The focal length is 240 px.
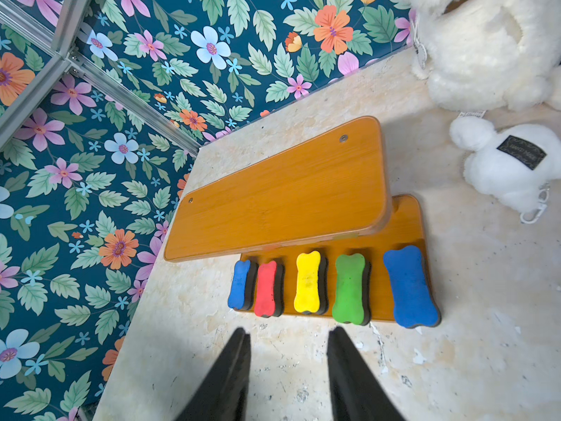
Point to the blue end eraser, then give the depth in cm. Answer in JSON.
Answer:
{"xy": [410, 285], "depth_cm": 23.1}

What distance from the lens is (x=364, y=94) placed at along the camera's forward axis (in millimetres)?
412

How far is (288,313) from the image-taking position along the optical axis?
1.074 ft

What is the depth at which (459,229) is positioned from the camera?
248mm

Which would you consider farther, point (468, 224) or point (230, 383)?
point (468, 224)

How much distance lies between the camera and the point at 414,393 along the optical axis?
0.220 meters

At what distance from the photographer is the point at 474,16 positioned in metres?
0.215

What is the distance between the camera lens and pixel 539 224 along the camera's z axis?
21.1cm

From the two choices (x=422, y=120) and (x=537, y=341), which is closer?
(x=537, y=341)

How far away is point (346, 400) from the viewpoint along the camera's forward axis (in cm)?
6.3

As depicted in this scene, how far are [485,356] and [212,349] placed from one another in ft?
1.178

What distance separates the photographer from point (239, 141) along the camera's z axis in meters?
0.643

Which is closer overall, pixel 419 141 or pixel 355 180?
pixel 355 180

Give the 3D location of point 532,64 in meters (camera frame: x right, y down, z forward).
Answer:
(0.235, -0.127, 0.215)

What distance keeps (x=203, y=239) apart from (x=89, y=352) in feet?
2.036

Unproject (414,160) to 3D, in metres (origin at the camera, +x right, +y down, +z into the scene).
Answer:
(0.175, -0.061, 0.308)

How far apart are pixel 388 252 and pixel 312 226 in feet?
0.399

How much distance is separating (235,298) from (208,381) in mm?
315
